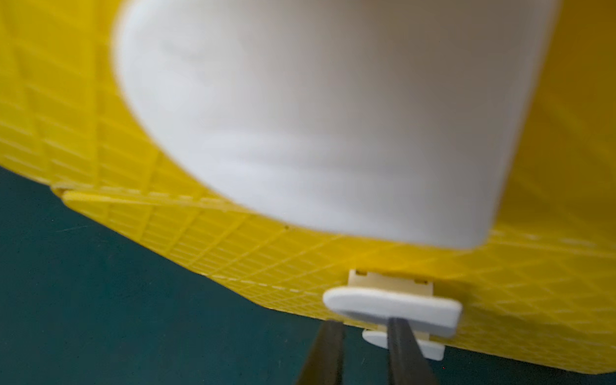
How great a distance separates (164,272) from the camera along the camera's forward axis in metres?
0.262

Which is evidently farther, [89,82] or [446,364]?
[446,364]

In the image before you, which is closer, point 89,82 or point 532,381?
point 89,82

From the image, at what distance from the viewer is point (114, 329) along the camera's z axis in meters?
0.251

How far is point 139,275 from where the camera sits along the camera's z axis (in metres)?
0.267

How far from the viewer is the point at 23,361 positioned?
10.18 inches

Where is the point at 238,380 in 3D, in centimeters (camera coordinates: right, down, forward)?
(-3.8, 10.1, 21.3)

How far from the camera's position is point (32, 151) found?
79 mm

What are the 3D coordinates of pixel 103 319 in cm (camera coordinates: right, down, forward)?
(-13.6, 7.9, 25.7)

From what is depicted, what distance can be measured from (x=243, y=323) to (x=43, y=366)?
5.24 inches

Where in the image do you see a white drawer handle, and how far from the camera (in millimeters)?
[393, 309], 92 millimeters

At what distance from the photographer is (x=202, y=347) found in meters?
0.228

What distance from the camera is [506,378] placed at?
0.557 feet

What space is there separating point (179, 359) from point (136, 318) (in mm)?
46

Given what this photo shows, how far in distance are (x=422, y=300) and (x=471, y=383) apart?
0.125 m

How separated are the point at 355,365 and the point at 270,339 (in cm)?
5.5

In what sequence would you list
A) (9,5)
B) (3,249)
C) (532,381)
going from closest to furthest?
(9,5) < (532,381) < (3,249)

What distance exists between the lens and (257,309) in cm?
22.9
